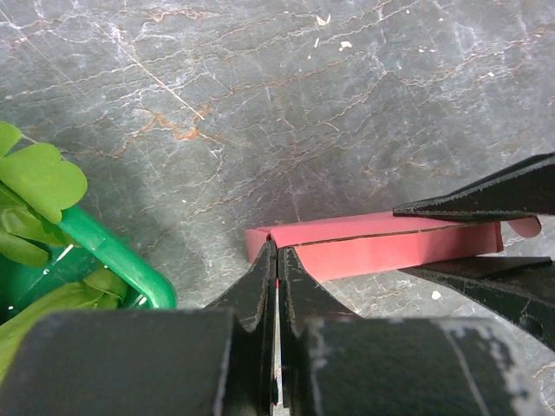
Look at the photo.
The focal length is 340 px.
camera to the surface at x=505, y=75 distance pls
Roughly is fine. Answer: About 11 inches
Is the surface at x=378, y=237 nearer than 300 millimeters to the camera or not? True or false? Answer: True
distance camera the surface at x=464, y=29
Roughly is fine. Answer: About 11 inches
